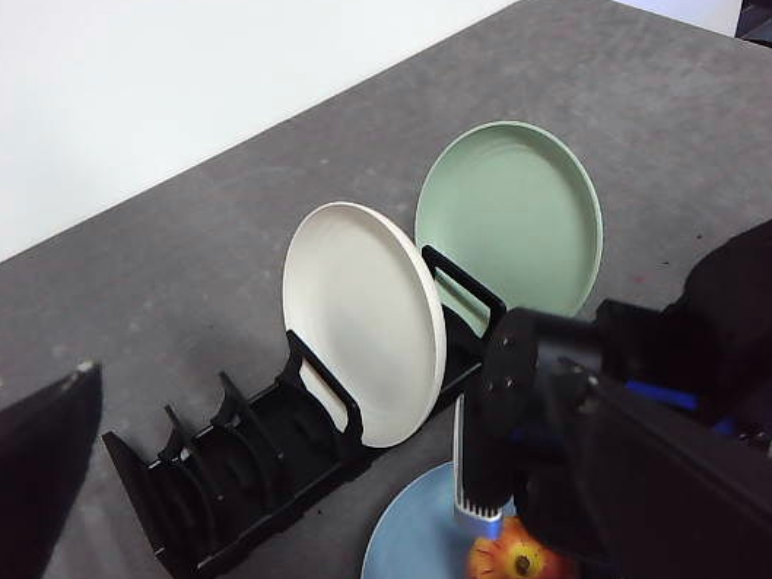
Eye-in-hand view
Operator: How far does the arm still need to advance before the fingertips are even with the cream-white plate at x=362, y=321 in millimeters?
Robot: 392mm
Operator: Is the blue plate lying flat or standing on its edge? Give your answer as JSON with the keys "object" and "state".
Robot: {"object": "blue plate", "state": "lying flat"}
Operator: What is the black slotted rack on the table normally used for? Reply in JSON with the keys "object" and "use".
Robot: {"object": "black slotted rack", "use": "holding dishes"}
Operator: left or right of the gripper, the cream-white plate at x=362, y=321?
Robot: Right
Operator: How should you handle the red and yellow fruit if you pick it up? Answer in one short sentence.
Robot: Grip it gently around its sides so that it doesn't get bruised.
